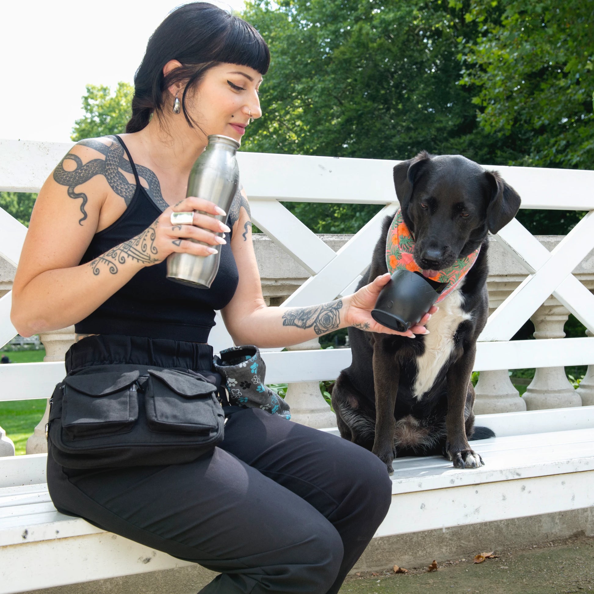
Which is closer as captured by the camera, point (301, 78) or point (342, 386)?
point (342, 386)

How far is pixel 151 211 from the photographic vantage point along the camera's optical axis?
6.13 ft

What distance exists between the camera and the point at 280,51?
20.4 meters

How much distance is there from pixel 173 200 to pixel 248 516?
3.38 feet

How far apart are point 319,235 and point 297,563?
2.07 m

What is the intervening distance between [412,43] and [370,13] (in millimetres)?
1852

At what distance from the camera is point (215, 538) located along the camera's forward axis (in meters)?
1.53

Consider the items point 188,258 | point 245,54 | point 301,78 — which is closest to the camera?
point 188,258

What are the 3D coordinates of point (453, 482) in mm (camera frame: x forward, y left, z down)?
(2145, -551, 655)

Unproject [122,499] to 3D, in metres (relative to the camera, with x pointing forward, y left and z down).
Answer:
(1.57, 0.45, 0.52)

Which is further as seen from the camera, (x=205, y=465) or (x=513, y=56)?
(x=513, y=56)

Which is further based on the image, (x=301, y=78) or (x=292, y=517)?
(x=301, y=78)

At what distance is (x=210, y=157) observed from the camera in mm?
1566

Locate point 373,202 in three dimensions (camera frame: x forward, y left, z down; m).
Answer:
(3.12, -0.39, -0.48)

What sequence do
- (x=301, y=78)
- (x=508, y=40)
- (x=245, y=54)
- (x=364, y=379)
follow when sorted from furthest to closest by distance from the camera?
1. (x=301, y=78)
2. (x=508, y=40)
3. (x=364, y=379)
4. (x=245, y=54)

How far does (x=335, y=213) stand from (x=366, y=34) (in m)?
5.16

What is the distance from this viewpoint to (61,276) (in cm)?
167

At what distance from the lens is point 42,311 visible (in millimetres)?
1674

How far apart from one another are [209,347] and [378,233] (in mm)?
1339

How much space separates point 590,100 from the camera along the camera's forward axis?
38.5 feet

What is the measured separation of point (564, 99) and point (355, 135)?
713 cm

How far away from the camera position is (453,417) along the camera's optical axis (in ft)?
8.61

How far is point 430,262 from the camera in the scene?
2.38 m
